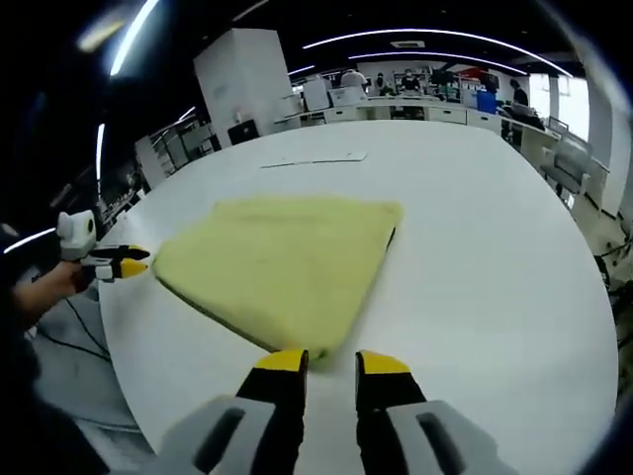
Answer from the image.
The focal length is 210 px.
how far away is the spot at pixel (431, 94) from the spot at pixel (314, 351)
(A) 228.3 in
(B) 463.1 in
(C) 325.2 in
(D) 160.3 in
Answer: (A) 228.3 in
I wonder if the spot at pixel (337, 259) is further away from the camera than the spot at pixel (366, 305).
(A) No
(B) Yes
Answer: (B) Yes
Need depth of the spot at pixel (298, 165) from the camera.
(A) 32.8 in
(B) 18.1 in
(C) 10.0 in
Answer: (B) 18.1 in
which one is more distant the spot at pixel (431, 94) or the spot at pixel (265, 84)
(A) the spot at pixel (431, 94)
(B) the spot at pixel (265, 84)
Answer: (A) the spot at pixel (431, 94)
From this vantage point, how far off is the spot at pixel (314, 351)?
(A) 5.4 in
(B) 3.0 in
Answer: (A) 5.4 in
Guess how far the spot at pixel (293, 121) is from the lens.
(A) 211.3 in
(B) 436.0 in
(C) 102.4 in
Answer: (C) 102.4 in
